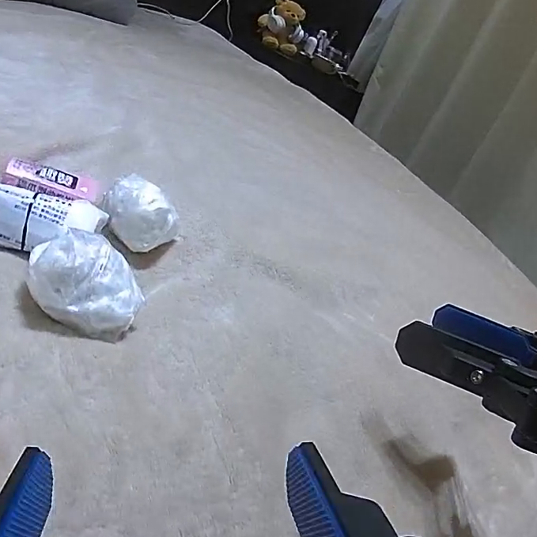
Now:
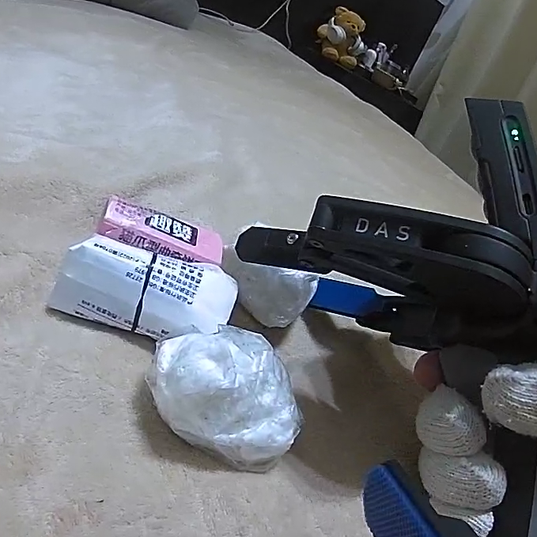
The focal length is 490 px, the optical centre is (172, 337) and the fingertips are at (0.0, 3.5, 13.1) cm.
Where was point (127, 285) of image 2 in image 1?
[15, 214]
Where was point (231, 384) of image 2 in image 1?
[72, 263]
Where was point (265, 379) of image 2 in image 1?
[103, 264]
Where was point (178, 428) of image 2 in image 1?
[43, 304]
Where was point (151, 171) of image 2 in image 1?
[55, 141]
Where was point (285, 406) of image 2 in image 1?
[125, 288]
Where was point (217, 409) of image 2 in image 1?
[67, 284]
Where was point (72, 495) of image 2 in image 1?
out of view
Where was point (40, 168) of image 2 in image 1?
out of view
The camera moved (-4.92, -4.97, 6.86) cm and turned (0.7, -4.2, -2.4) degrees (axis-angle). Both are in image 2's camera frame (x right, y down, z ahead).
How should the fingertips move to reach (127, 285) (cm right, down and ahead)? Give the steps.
Match in image 1: (15, 214)
Lens distortion: too large to triangulate
Estimated depth: about 20.7 cm
Right of the camera = (x - centre x) * depth / focal length = (127 - 172) * 20.7 / 490 = -1.9 cm
Down from the camera = (y - centre y) * depth / focal length = (285 - 337) * 20.7 / 490 = -2.2 cm
From the fingertips = (right, down, depth) - fingertips = (-1.9, -2.2, 20.7) - (0.0, 3.5, 13.1) = (-1.9, -5.7, 7.6) cm
Would closing now pinch that exact spot? no
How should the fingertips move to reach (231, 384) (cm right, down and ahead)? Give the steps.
Match in image 1: (72, 263)
Lens distortion: small
With the camera's turn undone = (72, 263) rotated by (-0.7, 4.2, 2.4) degrees = (112, 267)
Shift in x = 112 - 231 = -119 px
Pixels from centre = 112 - 172 = -60 px
Depth = (focal length * move right - pixels from centre * move ahead) / shift = (490 * (-4.92) - (-60) * 6.86) / (-119) = (-2410.8 - (-411.6)) / (-119) = -1999.2 / (-119) = 16.8 cm
Right of the camera = (x - centre x) * depth / focal length = (231 - 172) * 16.8 / 490 = 2.0 cm
Down from the camera = (y - centre y) * depth / focal length = (384 - 337) * 16.8 / 490 = 1.6 cm
From the fingertips = (right, down, depth) - fingertips = (2.0, 1.6, 16.8) - (0.0, 3.5, 13.1) = (2.0, -1.9, 3.7) cm
Would closing now pinch that exact spot? no
